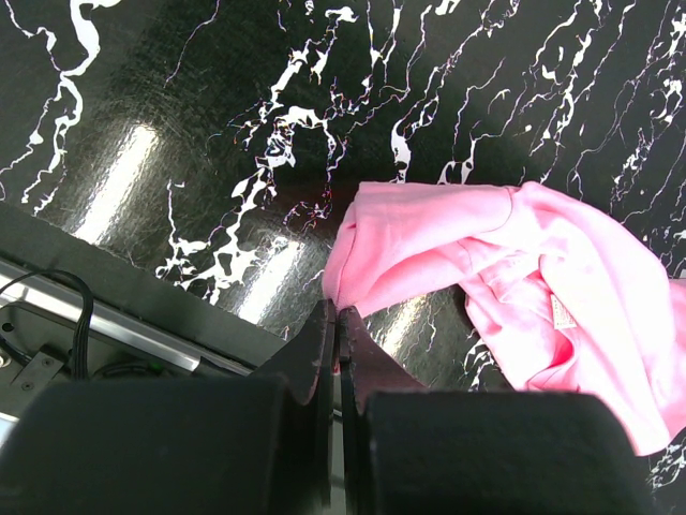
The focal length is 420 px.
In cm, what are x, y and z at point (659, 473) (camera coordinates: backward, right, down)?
(-50.8, 38.7, 26.0)

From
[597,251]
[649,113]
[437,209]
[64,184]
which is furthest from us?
[649,113]

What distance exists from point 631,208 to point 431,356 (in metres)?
0.25

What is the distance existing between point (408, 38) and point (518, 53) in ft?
0.33

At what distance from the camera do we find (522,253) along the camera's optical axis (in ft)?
1.10

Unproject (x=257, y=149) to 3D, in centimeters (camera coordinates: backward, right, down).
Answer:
(-29.5, -6.1, -7.9)

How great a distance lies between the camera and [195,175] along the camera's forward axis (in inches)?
11.25

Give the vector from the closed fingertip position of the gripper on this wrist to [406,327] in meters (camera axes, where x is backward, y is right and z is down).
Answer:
(-0.211, 0.055, 0.038)

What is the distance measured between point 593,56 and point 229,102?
0.32m

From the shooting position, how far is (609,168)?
39.3 cm

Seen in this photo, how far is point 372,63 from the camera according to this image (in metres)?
0.31

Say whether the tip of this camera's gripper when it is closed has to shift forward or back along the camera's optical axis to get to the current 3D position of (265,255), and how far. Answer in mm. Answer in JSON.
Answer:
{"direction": "forward", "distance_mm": 162}

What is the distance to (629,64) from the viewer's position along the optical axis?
37.7cm

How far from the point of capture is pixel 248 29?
27.8 centimetres

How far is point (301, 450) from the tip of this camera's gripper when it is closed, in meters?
0.10

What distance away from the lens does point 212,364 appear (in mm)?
318

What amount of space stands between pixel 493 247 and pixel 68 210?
0.942ft

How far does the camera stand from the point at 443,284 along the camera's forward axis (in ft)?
0.86

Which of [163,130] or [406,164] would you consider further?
[406,164]

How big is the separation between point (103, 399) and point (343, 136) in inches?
11.70

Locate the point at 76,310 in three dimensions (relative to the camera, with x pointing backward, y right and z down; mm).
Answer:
(-278, -180, 33)

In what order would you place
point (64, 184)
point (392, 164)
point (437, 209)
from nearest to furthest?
point (437, 209) → point (64, 184) → point (392, 164)

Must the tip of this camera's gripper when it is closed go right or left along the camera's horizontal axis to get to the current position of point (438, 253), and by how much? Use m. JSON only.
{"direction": "right", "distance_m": 0.060}

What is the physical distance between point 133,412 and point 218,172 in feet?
0.91

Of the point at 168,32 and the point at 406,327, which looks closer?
the point at 168,32

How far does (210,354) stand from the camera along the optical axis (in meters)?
0.32
